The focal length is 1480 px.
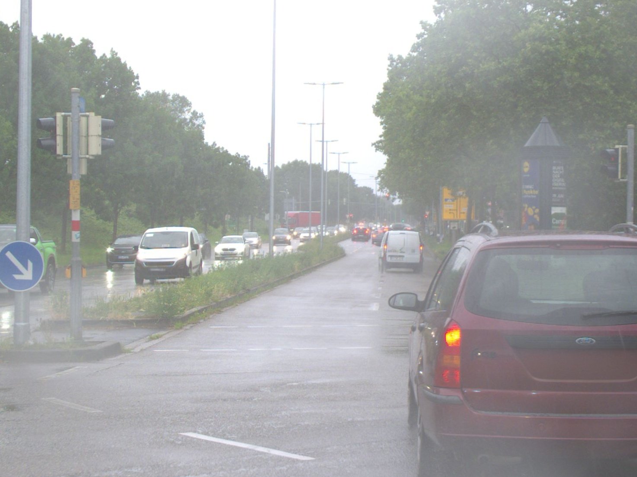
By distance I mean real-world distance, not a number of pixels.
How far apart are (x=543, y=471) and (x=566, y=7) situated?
50.2 meters

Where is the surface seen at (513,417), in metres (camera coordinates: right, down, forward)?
(0.96, 0.88, 7.33)

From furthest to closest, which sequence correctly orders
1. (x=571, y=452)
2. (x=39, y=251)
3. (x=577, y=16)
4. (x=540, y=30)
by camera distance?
1. (x=577, y=16)
2. (x=540, y=30)
3. (x=39, y=251)
4. (x=571, y=452)

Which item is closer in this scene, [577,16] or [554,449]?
[554,449]

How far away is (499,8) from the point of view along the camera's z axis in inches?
2279

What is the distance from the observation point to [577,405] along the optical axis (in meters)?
7.28

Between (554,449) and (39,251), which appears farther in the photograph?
(39,251)

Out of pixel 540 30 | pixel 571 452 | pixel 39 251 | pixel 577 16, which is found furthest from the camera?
pixel 577 16

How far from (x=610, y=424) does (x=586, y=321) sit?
51 cm

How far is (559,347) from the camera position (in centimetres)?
731

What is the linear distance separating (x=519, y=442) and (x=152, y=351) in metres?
10.8

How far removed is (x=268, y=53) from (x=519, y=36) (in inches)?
1536

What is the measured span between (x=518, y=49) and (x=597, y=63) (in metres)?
3.11

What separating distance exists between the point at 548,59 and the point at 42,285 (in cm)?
3896

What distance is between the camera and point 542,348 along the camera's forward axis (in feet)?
24.0

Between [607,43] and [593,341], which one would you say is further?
[607,43]

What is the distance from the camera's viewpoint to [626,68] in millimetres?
55835

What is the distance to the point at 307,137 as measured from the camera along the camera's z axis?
17.7 meters

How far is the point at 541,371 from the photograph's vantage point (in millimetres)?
7306

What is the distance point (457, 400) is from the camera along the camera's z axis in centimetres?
741

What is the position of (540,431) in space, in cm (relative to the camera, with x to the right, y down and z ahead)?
(109, 94, 731)

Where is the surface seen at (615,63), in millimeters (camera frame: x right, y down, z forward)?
(11527, -6746, 57932)

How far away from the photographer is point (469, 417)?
7.37 metres
